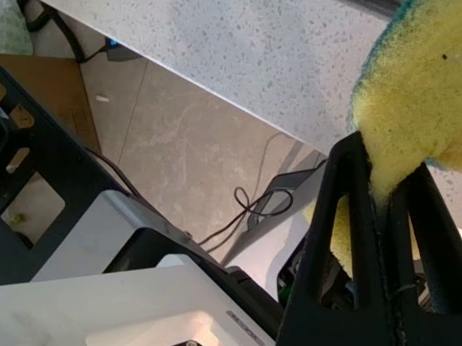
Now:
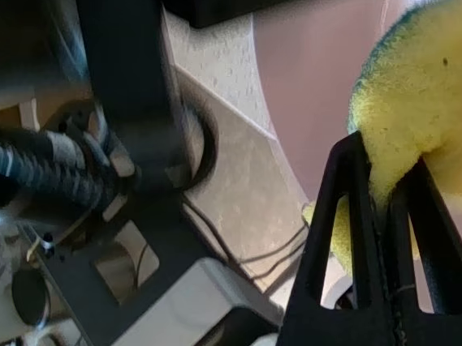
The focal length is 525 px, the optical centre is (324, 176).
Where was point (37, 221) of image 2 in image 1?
out of view
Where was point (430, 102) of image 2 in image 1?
moved
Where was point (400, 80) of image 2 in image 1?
moved
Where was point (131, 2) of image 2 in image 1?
out of view
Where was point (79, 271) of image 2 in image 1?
out of view
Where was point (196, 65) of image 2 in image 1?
[75, 3]
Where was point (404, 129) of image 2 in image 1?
moved
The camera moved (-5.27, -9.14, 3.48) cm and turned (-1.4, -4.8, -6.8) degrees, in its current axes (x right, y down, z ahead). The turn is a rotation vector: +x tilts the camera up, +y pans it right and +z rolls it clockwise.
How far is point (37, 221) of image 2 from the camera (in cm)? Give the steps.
Match in image 1: out of view, so can't triangulate
Depth ≈ 46.1 cm
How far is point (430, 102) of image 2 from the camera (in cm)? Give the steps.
Match in image 1: it moved, so can't triangulate
Depth ≈ 12.8 cm
